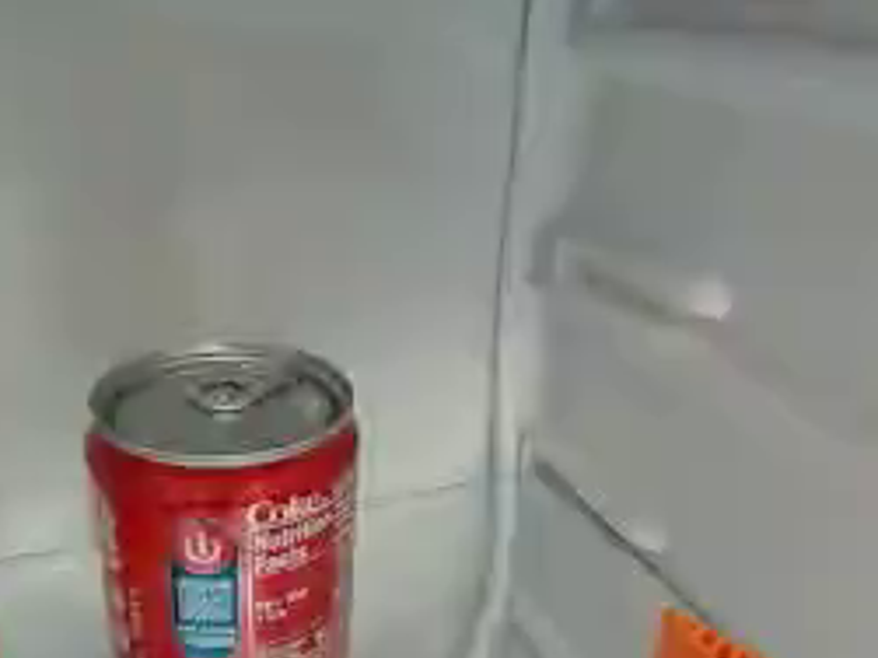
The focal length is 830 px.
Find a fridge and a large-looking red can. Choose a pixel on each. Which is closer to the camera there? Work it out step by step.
Fridge: pixel (806, 124), depth ≈ 20.9 cm
Large-looking red can: pixel (222, 449), depth ≈ 15.6 cm
Depths: 15.6 < 20.9
Closer to the camera: large-looking red can
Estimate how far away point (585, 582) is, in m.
0.330
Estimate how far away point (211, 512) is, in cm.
15.5
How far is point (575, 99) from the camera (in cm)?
29.0
